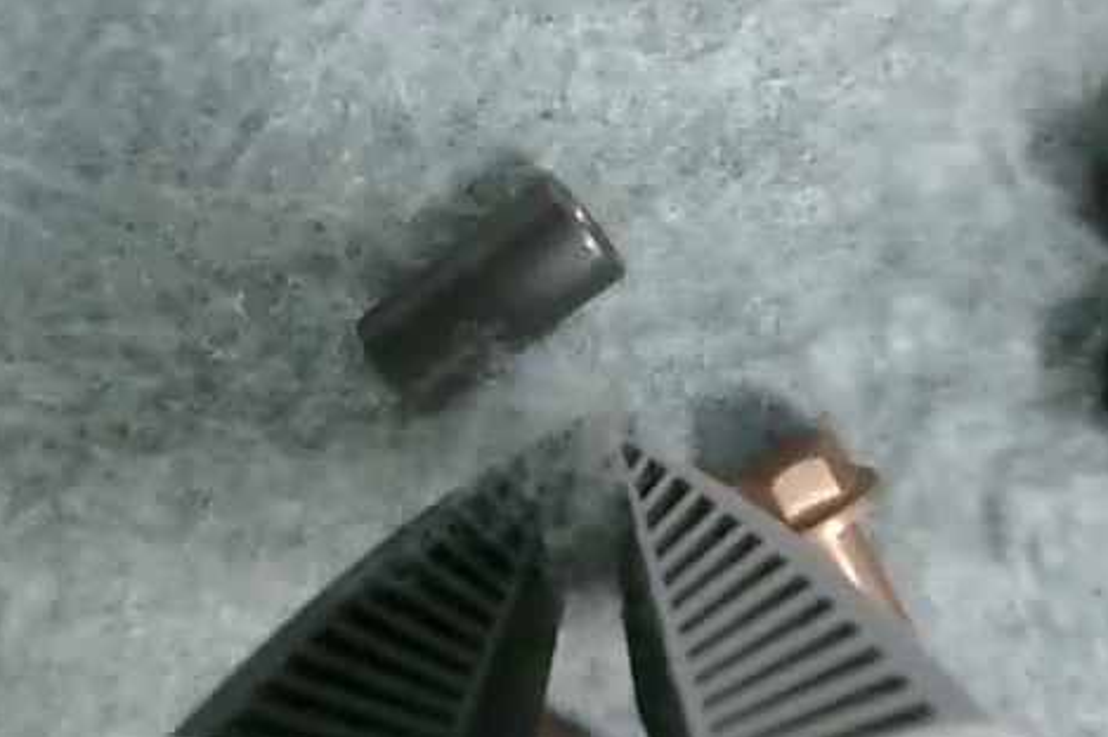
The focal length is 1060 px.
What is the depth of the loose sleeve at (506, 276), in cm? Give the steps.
Physical size ≈ 3.5 cm
Edge pixels: (380, 372), (589, 215)
Size in the image = √((589 − 380)² + (372 − 215)²) = 261 px
Depth = focal length × physical size ÷ size in the image = 1060 × 3.5 ÷ 261 = 14.2 cm
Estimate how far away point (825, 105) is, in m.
0.149
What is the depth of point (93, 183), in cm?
15.9
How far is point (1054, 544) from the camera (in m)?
0.147
